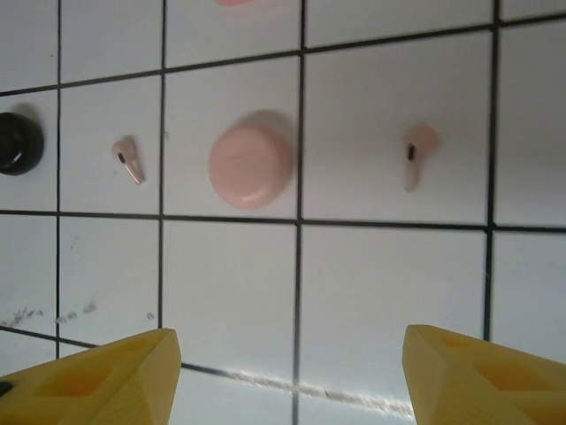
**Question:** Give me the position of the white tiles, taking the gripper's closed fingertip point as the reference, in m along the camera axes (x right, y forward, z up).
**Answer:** (0.056, 0.097, -0.002)

